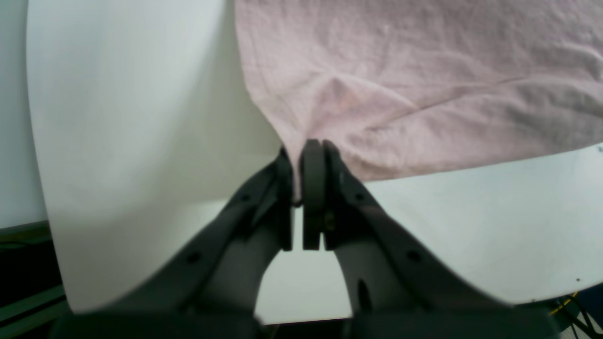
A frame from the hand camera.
Could you estimate how far the spot at pixel <511, 280> is from the camera?
19.3 cm
Guess how far the spot at pixel <184, 84> is from the lens.
24.1 cm
Along the viewing direction, how far away is the spot at pixel <204, 135>?
24.0 cm
which is nearer, the spot at pixel <230, 256> or the spot at pixel <200, 141>
the spot at pixel <230, 256>
Estimate the camera's range to the spot at pixel <147, 269>.
26.3 cm
